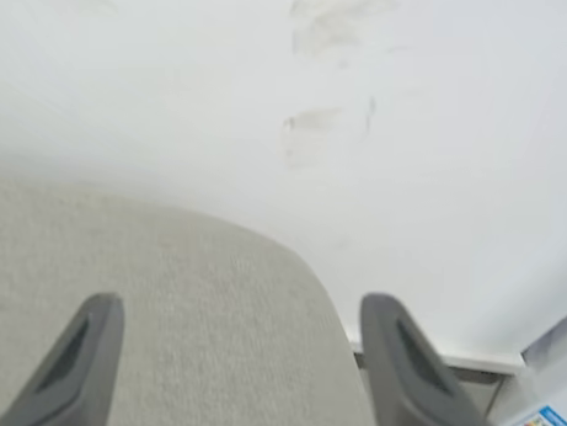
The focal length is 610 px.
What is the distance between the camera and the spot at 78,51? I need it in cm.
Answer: 47.2 centimeters
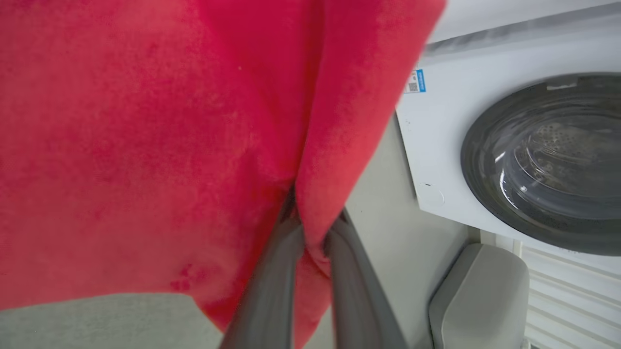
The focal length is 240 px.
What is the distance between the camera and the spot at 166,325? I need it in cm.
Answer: 15.2 centimeters
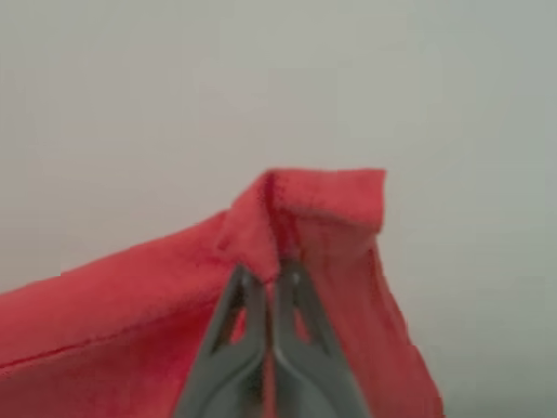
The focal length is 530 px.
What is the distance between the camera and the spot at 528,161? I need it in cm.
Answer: 27.2 centimeters
